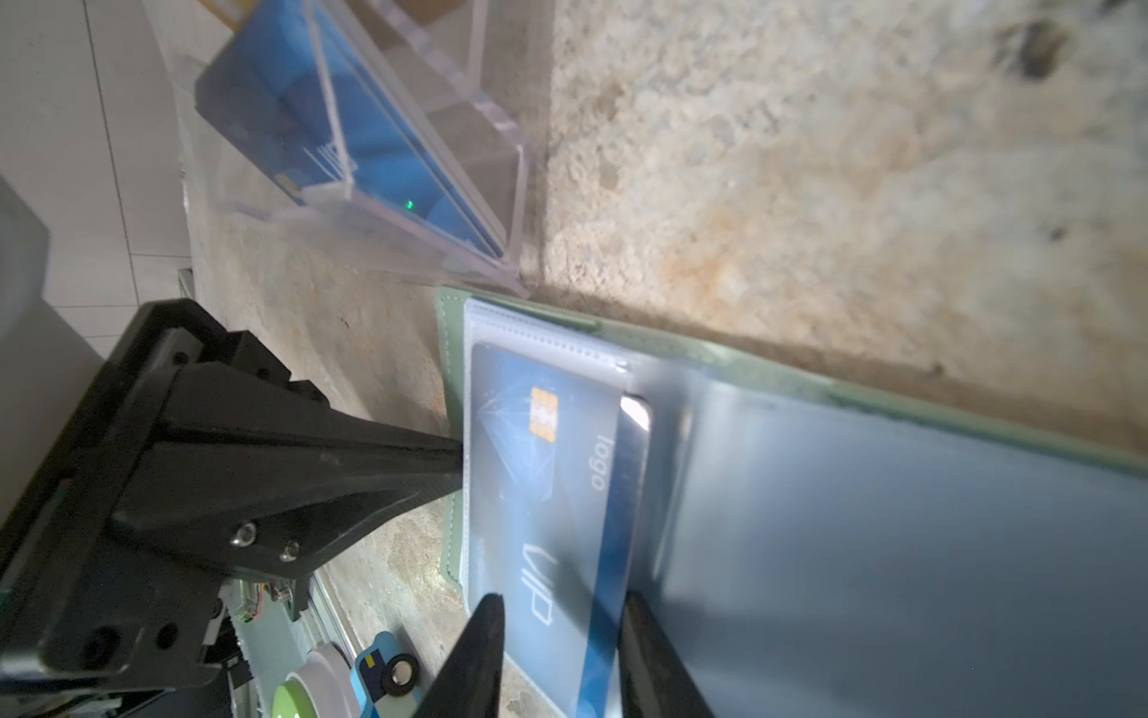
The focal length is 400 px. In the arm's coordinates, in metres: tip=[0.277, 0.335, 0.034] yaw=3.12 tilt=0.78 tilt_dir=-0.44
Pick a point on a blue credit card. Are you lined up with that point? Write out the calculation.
Blue credit card: at (540, 497)
Where the gripper would land if lowered vertically: (564, 605)
Gap right in the picture ~ -0.008 m
Gap up in the picture ~ 0.024 m
Picture right, in the arm's axes = (cos(yaw), sin(yaw)) = (cos(3.12), sin(3.12)) = (-1.000, 0.022)
Picture up, in the arm's axes = (-sin(yaw), cos(yaw)) = (-0.022, -1.000)
Move = gap right * picture right + gap up * picture up = -0.008 * (-1.000, 0.022) + 0.024 * (-0.022, -1.000) = (0.007, -0.024) m
Target = tip + move = (0.277, 0.335) + (0.007, -0.024) = (0.284, 0.311) m
Length of the move = sqrt(0.007**2 + (-0.024)**2) = 0.025 m
Lined up (within 0.02 m)? 0.025 >= 0.02, so no
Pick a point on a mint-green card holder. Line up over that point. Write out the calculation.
Mint-green card holder: at (449, 347)
Where the gripper would land if lowered vertically: (564, 605)
Gap right in the picture ~ -0.060 m
Gap up in the picture ~ 0.055 m
Picture right, in the arm's axes = (cos(yaw), sin(yaw)) = (cos(3.12), sin(3.12)) = (-1.000, 0.022)
Picture up, in the arm's axes = (-sin(yaw), cos(yaw)) = (-0.022, -1.000)
Move = gap right * picture right + gap up * picture up = -0.060 * (-1.000, 0.022) + 0.055 * (-0.022, -1.000) = (0.059, -0.056) m
Target = tip + move = (0.277, 0.335) + (0.059, -0.056) = (0.336, 0.279) m
Length of the move = sqrt(0.059**2 + (-0.056)**2) = 0.081 m
Lined up before moving (within 0.02 m)? 0.081 >= 0.02, so no
